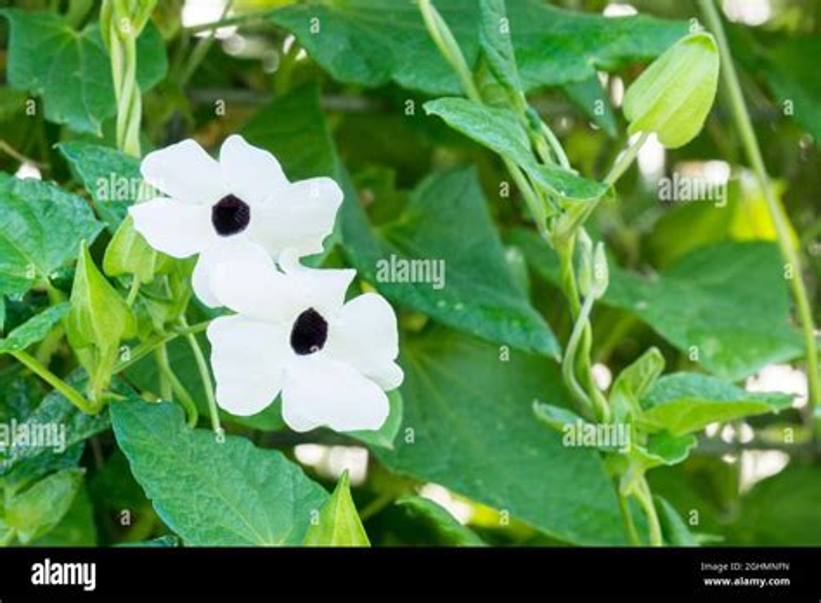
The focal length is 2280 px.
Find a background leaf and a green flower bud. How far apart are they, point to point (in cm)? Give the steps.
Background leaf: at (499, 439), depth ~ 48.7 cm
Green flower bud: at (676, 90), depth ~ 40.4 cm
Difference in the image plane ~ 7.2 cm
Depth difference = 48.7 - 40.4 = 8.3 cm
Distance = sqrt(difference in the image plane**2 + depth difference**2) = sqrt(7.2**2 + 8.3**2) = 11.0 cm
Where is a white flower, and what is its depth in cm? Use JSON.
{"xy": [231, 207], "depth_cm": 38.8}
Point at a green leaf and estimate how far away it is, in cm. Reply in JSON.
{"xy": [702, 302], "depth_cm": 53.7}
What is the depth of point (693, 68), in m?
0.401
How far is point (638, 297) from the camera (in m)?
0.524
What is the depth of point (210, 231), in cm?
38.4
